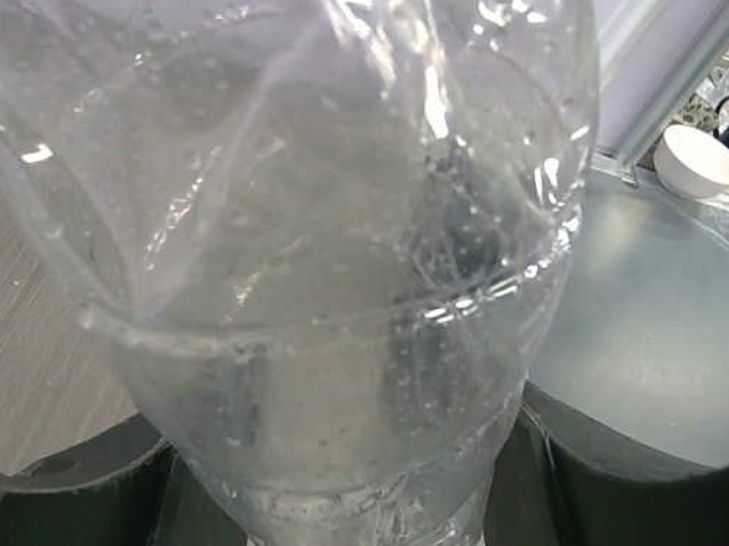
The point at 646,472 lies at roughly 6.8 centimeters from the camera.
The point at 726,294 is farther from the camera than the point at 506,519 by 55.2 centimeters.
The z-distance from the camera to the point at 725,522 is 4.4 centimeters.
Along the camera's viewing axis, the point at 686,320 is 60.4 centimeters out.
